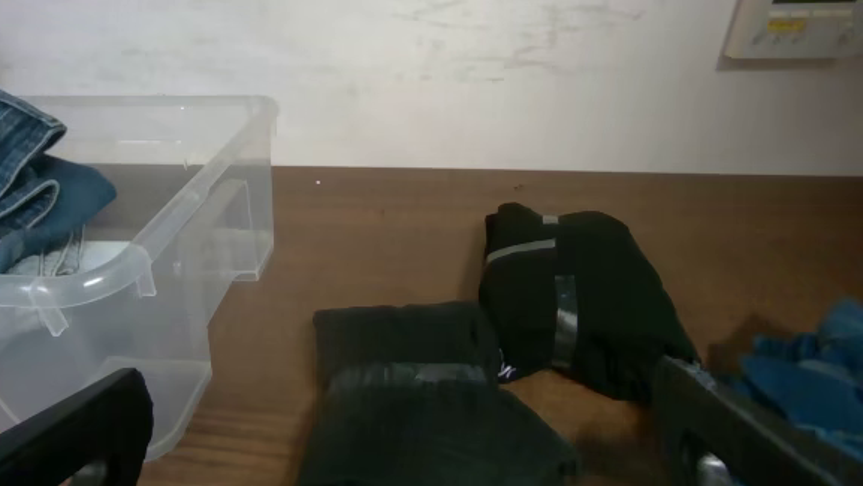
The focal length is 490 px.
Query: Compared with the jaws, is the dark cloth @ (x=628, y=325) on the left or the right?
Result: In this image, the dark cloth @ (x=628, y=325) sits on the gripper's right.
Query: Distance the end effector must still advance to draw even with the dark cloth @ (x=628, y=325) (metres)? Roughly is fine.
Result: For the fingertips to be even with the dark cloth @ (x=628, y=325), the arm must advance 0.17 metres.
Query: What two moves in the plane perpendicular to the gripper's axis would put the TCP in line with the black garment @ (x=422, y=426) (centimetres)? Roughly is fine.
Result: The alignment correction needed for the black garment @ (x=422, y=426) in the gripper's frame is 2 centimetres to the right and 13 centimetres down.
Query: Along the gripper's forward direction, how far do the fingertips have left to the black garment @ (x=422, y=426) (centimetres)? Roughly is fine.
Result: In the pointing direction, the distance still to close between the jaws and the black garment @ (x=422, y=426) is 11 centimetres.
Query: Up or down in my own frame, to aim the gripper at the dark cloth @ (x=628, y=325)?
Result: In the gripper frame, pointing straight at the dark cloth @ (x=628, y=325) requires the gripper to move down.
